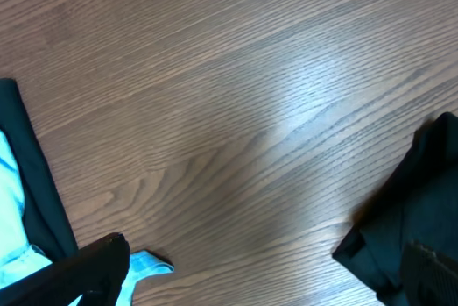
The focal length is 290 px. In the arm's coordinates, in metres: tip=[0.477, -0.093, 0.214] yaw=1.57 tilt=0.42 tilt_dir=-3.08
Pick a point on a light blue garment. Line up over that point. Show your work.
Light blue garment: pixel (15, 258)
Going straight down, the gripper lands at: (270, 171)
Error right in the picture ≈ -0.274 m
Error up in the picture ≈ -0.095 m
Picture right, in the arm's axes = (cos(yaw), sin(yaw)) = (cos(1.57), sin(1.57)) = (0.001, 1.000)
Picture up, in the arm's axes = (-sin(yaw), cos(yaw)) = (-1.000, 0.001)
Move = error right × picture right + error up × picture up = -0.274 × (0.001, 1.000) + (-0.095) × (-1.000, 0.001) = (0.095, -0.274) m
New position = tip + move = (0.477, -0.093) + (0.095, -0.274) = (0.572, -0.367) m
Length of the move = √(0.095² + (-0.274)²) = 0.290 m
Already lined up (within 0.02 m)? 0.290 ≥ 0.02, so no
